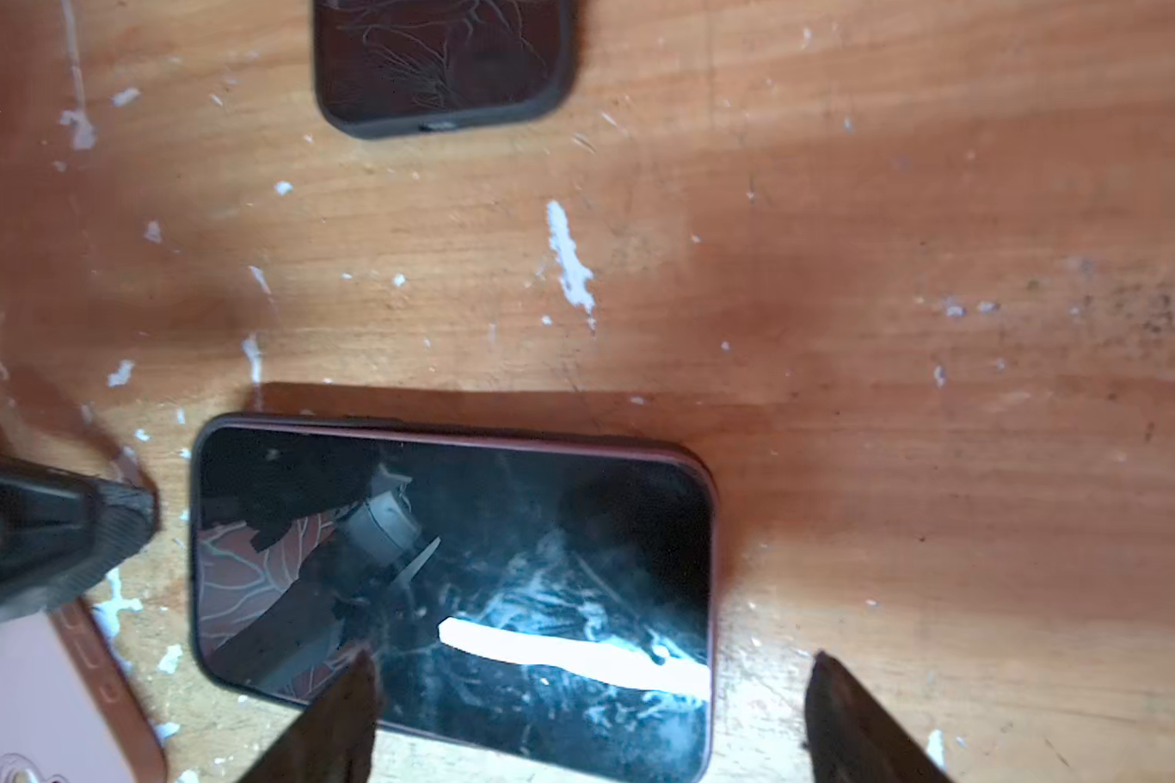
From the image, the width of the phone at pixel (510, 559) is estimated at 0.076 m.
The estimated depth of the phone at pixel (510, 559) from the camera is 0.144 m.
